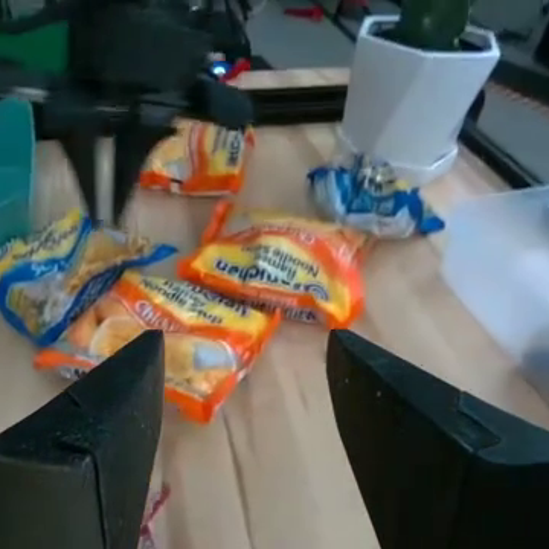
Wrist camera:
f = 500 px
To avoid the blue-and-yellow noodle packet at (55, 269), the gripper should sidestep right.
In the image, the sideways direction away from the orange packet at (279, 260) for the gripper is left.
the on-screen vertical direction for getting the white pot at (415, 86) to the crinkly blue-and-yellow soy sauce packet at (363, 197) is down
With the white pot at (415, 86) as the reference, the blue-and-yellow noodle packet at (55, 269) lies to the left in the picture.
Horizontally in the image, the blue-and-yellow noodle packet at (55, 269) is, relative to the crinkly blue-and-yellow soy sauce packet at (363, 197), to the left.
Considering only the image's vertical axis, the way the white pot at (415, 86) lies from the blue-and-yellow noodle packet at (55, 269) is up.
